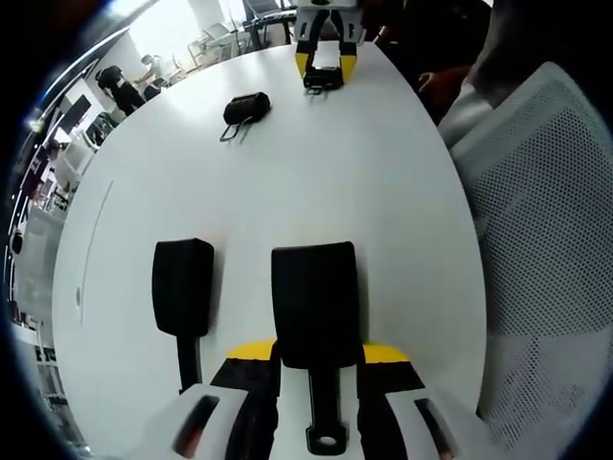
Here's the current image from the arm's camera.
What is the distance between the camera and pixel (472, 330)? Reply in plain English.
Pixel (472, 330) lies at roughly 11.2 centimeters from the camera.
Between pixel (399, 94) and pixel (153, 249), which is nearer the lens? Reply in plain English.
Between pixel (153, 249) and pixel (399, 94), the lens is nearest to pixel (153, 249).
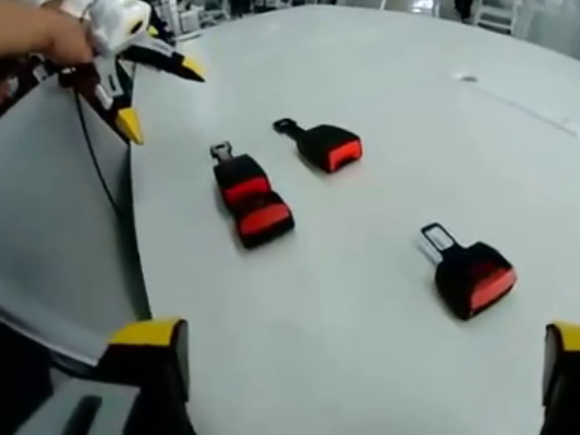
What is the distance between the camera and pixel (261, 282)? Reply in plain English.
Pixel (261, 282) lies at roughly 25.8 centimeters from the camera.
Between pixel (203, 87) and pixel (442, 404), which is nearer the lens? Reply in plain English.
Between pixel (442, 404) and pixel (203, 87), the lens is nearest to pixel (442, 404).
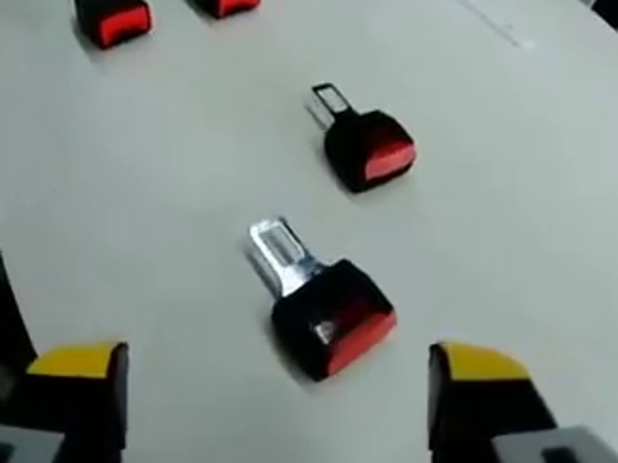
What is the distance between the camera and pixel (57, 318)? Reply in plain English.
Pixel (57, 318) lies at roughly 17.6 centimeters from the camera.
Between pixel (318, 433) and pixel (509, 305), which is nearer the lens? Reply in plain English.
Between pixel (509, 305) and pixel (318, 433), the lens is nearest to pixel (318, 433).
